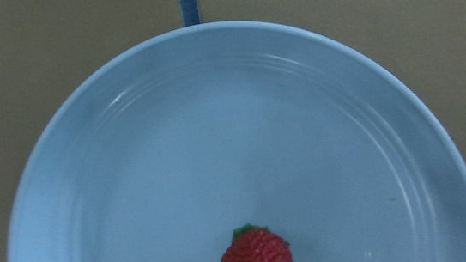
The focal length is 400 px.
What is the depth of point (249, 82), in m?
0.191
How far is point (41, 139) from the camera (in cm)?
18.0
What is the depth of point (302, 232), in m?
0.181
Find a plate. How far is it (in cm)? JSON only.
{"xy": [219, 127], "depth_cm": 19.1}
